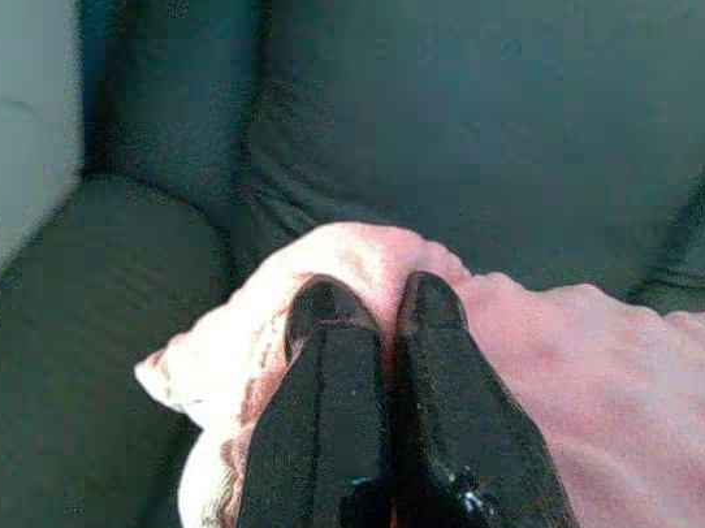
[INFO] relative depth the point at column 186, row 155 wrt the point at column 500, row 280 (meters): 0.437
[INFO] est. distance the point at column 660, row 130 to the point at column 500, row 280 (meters): 0.509
[INFO] camera depth of the point at column 601, row 429 (meters): 0.101
[INFO] the point at column 186, row 182 z distance from camera (meters): 0.585
[INFO] more distant of the point at column 660, row 130 / the point at column 288, row 256: point at column 660, row 130
[INFO] distance between the point at column 288, row 256 and the point at column 186, row 182 (meters): 0.500
[INFO] distance from camera to the point at column 441, row 295 (meters): 0.094
[INFO] direct distance the point at column 601, row 429–the point at column 441, row 295 (meters): 0.042
